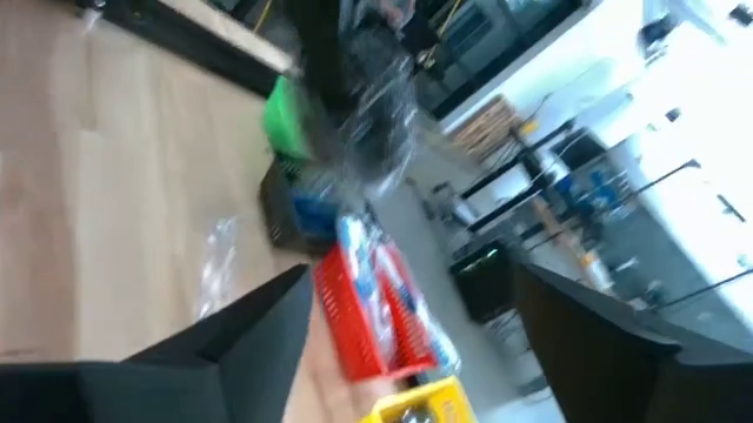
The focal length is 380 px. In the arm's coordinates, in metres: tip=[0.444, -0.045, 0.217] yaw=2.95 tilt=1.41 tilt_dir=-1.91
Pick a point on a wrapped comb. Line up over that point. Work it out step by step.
Wrapped comb: pixel (371, 112)
Where the gripper would land: below the picture
Offset right in the picture ≈ -0.015 m
Offset up in the picture ≈ 0.137 m
Picture right, in the arm's axes = (cos(yaw), sin(yaw)) = (cos(2.95), sin(2.95)) = (-0.982, 0.190)
Picture up, in the arm's axes = (-sin(yaw), cos(yaw)) = (-0.190, -0.982)
Move = offset right * picture right + offset up * picture up = -0.015 * (-0.982, 0.190) + 0.137 * (-0.190, -0.982) = (-0.011, -0.137) m
Target = tip + move = (0.444, -0.045) + (-0.011, -0.137) = (0.433, -0.182) m
Distance to move = sqrt((-0.011)^2 + (-0.137)^2) = 0.137 m
Lined up already (within 0.02 m)? 0.137 >= 0.02, so no
